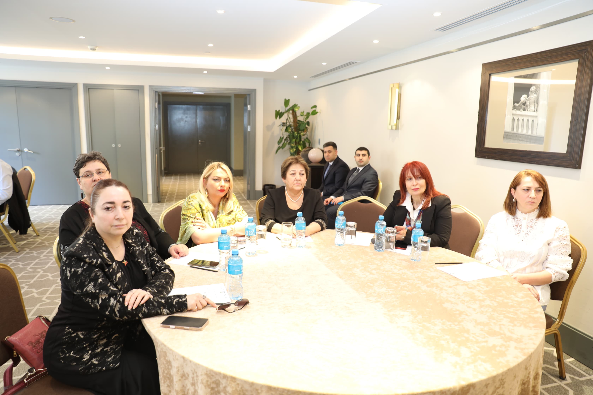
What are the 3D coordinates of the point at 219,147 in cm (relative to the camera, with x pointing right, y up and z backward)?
(-293, 190, -1447)

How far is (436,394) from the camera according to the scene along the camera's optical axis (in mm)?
1202

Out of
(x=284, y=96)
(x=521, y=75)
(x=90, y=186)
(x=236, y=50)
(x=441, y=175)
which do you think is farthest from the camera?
(x=284, y=96)

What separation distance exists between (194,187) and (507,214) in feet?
30.4

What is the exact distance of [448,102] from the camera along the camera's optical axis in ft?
14.6

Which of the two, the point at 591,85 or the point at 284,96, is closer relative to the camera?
the point at 591,85

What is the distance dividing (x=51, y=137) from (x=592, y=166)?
9.00m

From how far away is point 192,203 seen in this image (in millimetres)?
3080

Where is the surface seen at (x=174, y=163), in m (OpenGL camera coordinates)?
(-4.56, 1.25, -14.26)

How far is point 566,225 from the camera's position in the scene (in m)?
2.49

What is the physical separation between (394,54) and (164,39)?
349 centimetres

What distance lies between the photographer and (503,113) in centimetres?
366

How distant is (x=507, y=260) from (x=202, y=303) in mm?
2104

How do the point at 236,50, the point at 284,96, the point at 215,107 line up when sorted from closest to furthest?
the point at 236,50 < the point at 284,96 < the point at 215,107

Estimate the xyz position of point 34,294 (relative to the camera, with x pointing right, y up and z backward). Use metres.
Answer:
(-2.58, -0.95, -3.76)

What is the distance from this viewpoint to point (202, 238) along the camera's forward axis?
283cm

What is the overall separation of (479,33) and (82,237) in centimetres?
404

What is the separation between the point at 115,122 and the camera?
27.1 feet

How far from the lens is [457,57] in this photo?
4.27 m

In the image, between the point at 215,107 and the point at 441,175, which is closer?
the point at 441,175

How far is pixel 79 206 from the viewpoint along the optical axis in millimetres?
2234

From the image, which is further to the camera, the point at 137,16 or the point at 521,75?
the point at 137,16

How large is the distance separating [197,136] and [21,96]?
6.77 m
